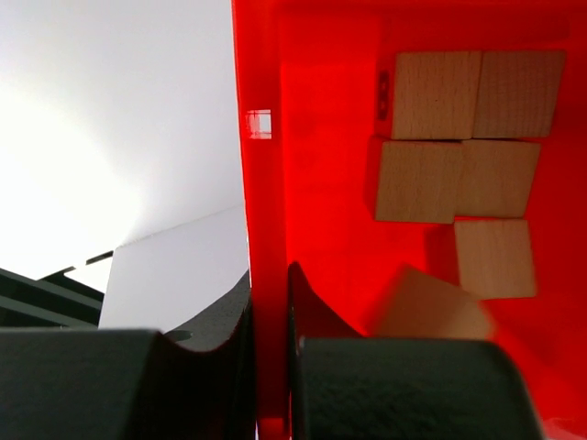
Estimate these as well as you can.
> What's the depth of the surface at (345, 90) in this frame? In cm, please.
Approximately 16.5 cm.
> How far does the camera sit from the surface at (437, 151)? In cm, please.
Around 16.0 cm.
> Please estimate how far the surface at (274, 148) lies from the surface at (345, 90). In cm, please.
Best guess: 9.6 cm.
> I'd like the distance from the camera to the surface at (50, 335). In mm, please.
Approximately 35 mm.
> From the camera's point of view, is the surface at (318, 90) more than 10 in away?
No
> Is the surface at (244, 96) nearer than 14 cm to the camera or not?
Yes
